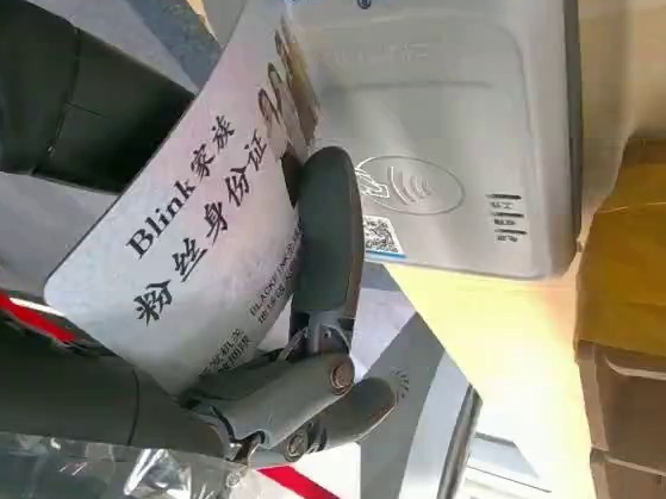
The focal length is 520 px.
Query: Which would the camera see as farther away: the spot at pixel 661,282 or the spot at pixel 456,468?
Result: the spot at pixel 456,468
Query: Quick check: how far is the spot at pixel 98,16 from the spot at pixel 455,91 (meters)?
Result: 1.529 m
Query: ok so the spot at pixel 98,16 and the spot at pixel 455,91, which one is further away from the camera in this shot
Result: the spot at pixel 98,16
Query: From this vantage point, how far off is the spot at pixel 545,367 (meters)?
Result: 0.302 m
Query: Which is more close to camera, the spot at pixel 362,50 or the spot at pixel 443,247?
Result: the spot at pixel 362,50
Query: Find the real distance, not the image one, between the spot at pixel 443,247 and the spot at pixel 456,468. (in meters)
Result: 1.579 m
